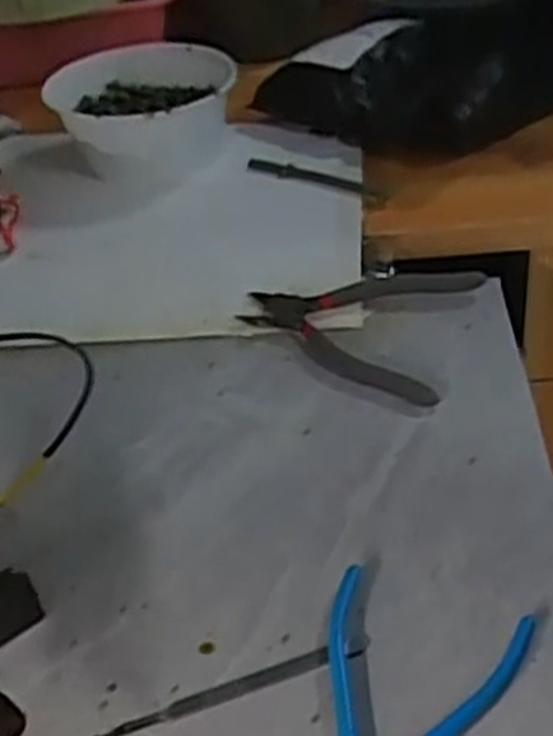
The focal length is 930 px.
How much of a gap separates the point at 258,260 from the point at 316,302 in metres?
0.101

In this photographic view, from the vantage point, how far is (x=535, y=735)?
1.377ft

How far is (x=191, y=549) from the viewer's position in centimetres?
54.4

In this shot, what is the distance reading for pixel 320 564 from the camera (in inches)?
20.47

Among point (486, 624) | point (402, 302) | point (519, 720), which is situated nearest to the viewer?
point (519, 720)

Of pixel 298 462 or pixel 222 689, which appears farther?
pixel 298 462

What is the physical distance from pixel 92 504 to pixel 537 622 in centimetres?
28.3

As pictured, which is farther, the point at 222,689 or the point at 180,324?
the point at 180,324

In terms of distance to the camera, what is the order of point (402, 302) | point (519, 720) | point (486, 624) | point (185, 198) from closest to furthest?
point (519, 720) → point (486, 624) → point (402, 302) → point (185, 198)

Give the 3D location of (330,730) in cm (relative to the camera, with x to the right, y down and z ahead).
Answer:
(2.5, 17.2, 43.0)

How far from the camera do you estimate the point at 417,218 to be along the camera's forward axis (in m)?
0.789

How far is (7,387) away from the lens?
0.688 m

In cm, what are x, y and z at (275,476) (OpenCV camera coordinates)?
(0.0, 6.9, 58.6)

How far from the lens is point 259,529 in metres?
0.553

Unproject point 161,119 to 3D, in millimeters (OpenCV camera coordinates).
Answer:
(-97, -210, 822)

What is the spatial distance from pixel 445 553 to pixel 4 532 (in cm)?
26.8

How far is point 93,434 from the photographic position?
0.628 meters

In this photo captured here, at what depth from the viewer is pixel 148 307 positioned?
2.518ft

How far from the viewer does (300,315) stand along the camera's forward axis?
70.6 cm

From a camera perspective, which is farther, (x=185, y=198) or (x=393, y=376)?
(x=185, y=198)

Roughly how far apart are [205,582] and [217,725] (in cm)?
9.3

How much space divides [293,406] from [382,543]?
0.470 feet

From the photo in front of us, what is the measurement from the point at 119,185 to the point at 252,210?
0.141m
